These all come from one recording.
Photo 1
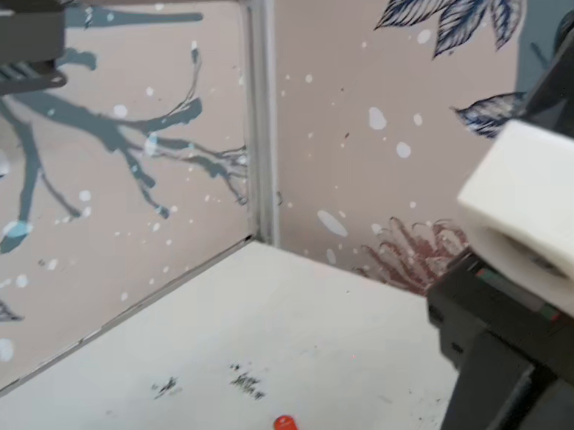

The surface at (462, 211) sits 9.6 cm from the camera.
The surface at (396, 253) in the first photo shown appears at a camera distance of 82.6 cm.
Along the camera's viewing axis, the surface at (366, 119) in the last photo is 77.6 cm out.
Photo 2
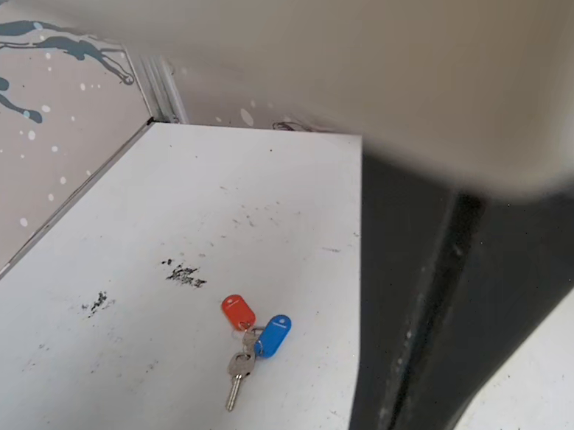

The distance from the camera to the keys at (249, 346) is 47.4 cm.
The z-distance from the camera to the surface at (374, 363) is 9.2 cm.
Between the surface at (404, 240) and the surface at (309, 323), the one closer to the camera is the surface at (404, 240).
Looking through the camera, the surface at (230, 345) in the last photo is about 48.0 cm away.
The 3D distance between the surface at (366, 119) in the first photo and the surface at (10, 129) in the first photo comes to 46.3 cm.
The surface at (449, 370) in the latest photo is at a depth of 8.4 cm.
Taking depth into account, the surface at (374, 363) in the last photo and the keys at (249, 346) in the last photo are 39.5 cm apart.
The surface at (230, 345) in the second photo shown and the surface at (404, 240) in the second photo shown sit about 41.4 cm from each other.
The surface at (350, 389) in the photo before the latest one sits 57.8 cm from the camera.
